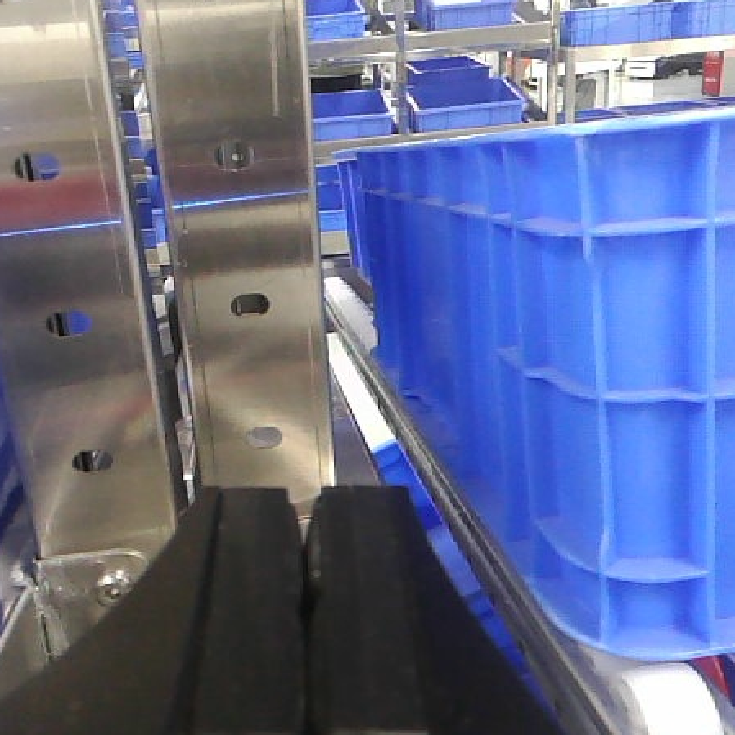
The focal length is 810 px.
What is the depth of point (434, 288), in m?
0.400
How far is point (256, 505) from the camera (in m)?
0.106
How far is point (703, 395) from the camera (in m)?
0.226
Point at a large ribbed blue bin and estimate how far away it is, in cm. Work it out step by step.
Location: (619, 364)
Edge pixels: (585, 124), (642, 657)
Size in pixels = sqrt((642 - 585)^2 + (657 - 124)^2) = 536 px
True size ≈ 15.6 cm
Distance from the camera = focal length * true size / size in pixels = 810 * 15.6 / 536 = 23.6 cm
